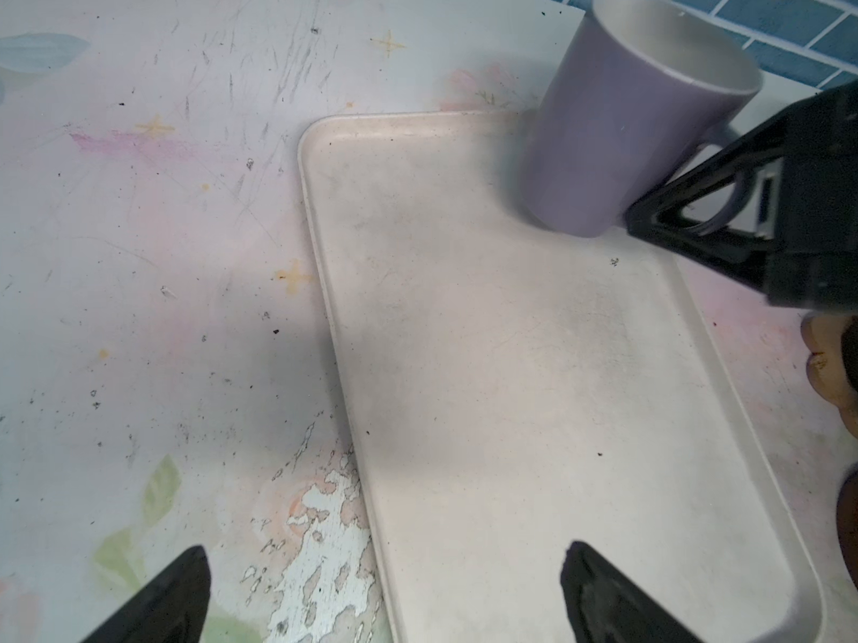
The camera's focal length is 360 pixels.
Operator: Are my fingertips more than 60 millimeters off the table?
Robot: Yes.
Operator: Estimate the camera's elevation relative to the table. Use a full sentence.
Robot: The lens's height over the table is 218 millimeters.
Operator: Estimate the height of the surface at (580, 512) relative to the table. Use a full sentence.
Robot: Measured up from the table, the surface at (580, 512) is at 0 millimeters.
